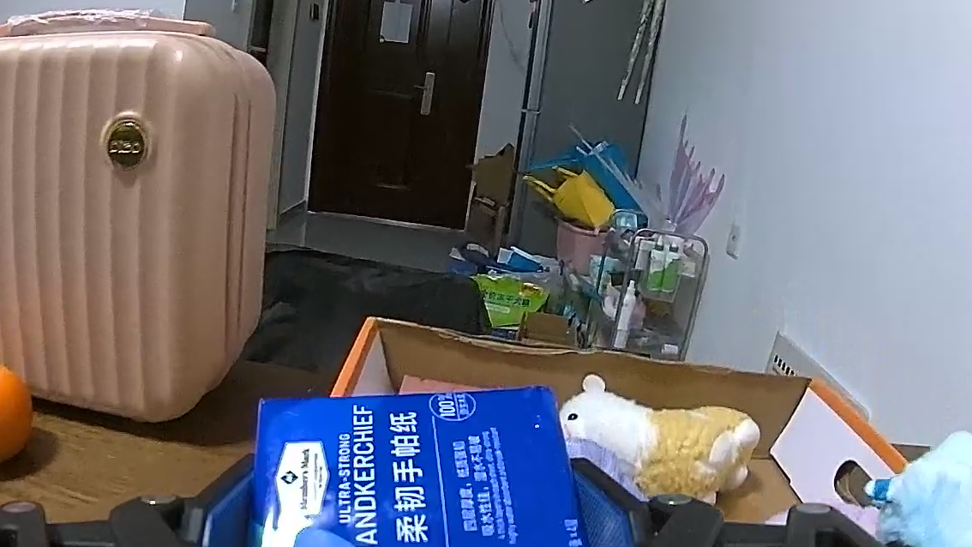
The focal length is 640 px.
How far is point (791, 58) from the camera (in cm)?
133.9
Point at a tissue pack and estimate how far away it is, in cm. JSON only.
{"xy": [415, 494], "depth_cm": 13.0}
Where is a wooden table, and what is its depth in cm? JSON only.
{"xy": [98, 468], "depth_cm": 32.8}
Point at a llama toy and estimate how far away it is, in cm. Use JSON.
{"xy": [668, 438], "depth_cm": 34.3}
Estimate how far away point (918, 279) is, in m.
0.833
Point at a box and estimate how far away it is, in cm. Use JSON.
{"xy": [801, 417], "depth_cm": 40.7}
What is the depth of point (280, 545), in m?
0.121
